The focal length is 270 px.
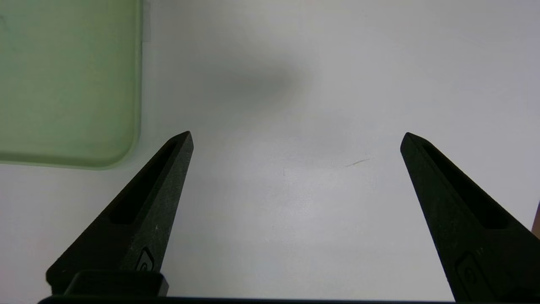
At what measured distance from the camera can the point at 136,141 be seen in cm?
24.0

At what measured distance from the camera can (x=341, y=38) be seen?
0.240 meters

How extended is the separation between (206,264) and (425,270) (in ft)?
0.748

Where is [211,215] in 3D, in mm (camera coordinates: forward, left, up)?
(259, 58, -58)

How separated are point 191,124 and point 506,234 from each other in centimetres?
22.3

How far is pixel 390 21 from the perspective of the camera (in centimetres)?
24.1

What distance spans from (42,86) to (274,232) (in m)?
0.239

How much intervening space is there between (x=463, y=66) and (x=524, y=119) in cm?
8.5

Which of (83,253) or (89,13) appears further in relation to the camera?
(89,13)

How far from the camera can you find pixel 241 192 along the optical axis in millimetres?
257

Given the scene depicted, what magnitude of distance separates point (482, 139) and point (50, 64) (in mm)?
397

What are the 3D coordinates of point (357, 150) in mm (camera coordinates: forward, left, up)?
(258, -81, 3)

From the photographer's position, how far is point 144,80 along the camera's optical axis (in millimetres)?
234

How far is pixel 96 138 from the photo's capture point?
0.780ft

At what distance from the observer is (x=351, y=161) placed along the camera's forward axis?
260 mm

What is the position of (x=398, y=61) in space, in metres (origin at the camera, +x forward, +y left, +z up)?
(0.247, -0.114, 0.084)

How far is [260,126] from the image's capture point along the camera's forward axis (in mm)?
248

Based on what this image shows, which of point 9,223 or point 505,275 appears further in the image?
point 9,223

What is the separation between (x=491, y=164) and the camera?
27.1 centimetres

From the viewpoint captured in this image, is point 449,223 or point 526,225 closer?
point 449,223

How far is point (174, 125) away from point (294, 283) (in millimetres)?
194

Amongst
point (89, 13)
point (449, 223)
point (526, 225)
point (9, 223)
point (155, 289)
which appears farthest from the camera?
point (526, 225)

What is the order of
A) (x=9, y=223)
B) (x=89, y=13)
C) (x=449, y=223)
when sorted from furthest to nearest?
(x=9, y=223)
(x=89, y=13)
(x=449, y=223)
